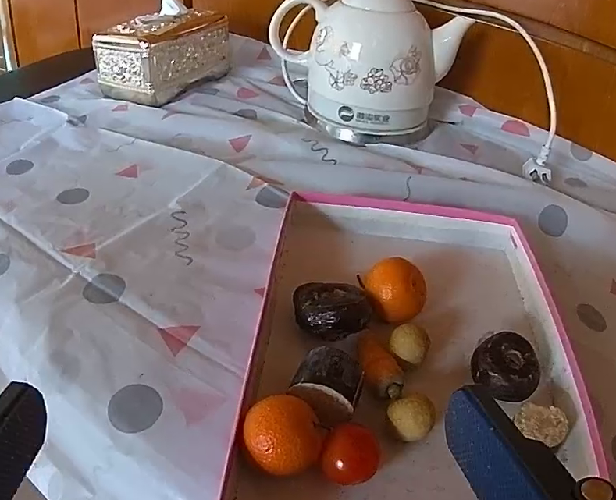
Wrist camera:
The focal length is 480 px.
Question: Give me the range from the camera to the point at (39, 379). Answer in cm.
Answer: 25.0

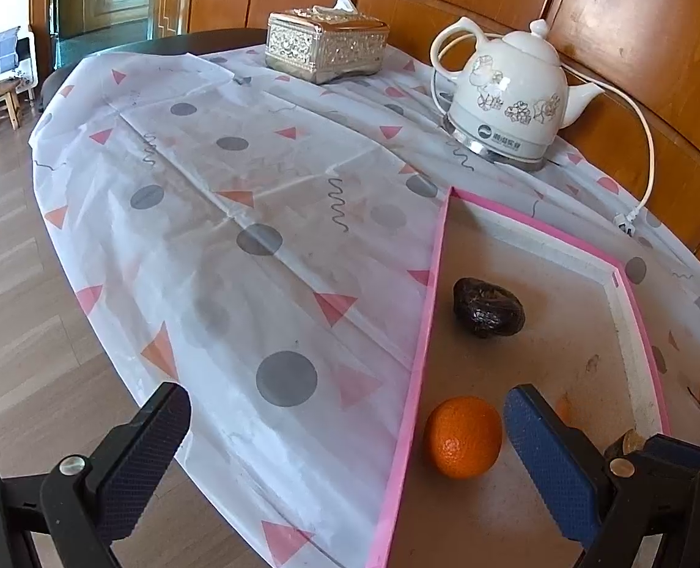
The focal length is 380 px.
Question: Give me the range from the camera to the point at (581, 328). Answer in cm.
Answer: 25.6

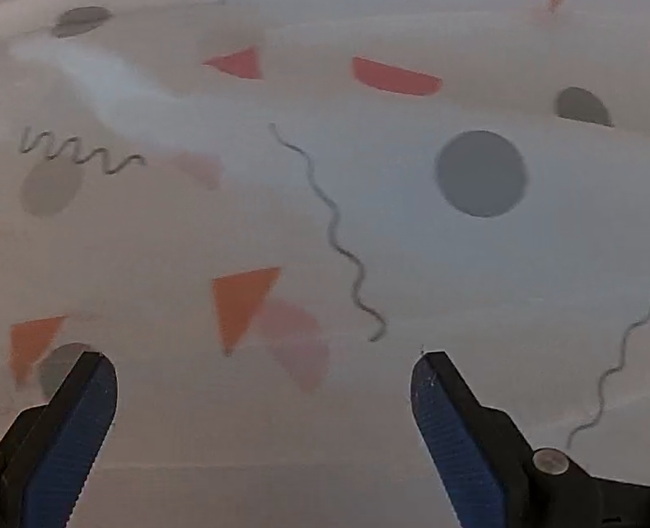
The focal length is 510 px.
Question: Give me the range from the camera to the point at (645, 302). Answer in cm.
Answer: 16.1

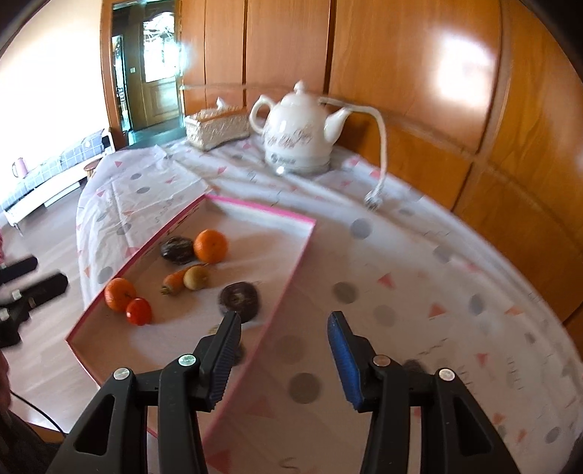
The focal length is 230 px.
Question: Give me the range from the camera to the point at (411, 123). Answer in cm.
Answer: 37.0

